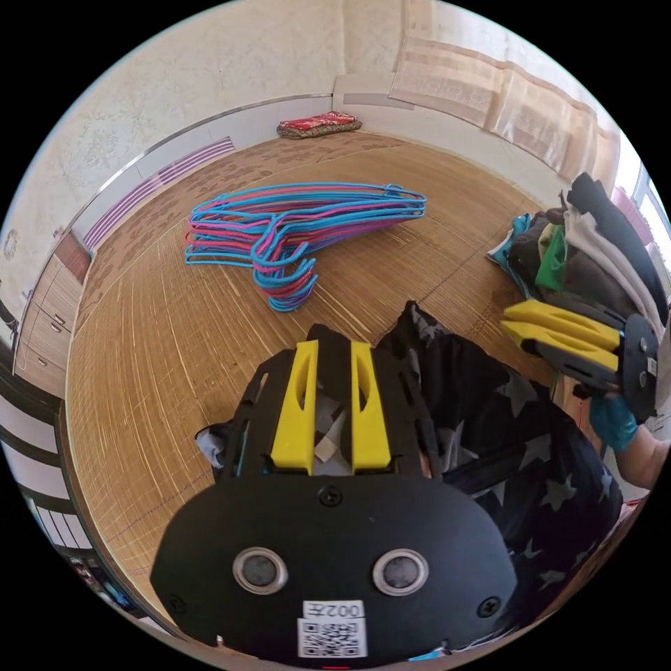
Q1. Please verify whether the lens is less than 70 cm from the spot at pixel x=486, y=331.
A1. yes

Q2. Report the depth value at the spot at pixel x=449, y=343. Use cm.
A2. Its depth is about 25 cm.

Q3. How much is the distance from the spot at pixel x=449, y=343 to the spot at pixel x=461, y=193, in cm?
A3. The distance is about 72 cm.

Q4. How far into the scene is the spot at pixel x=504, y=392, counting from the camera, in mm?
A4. The depth is 221 mm.

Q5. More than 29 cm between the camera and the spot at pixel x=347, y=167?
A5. yes

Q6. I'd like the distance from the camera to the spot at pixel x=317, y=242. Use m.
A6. 0.33 m or so.

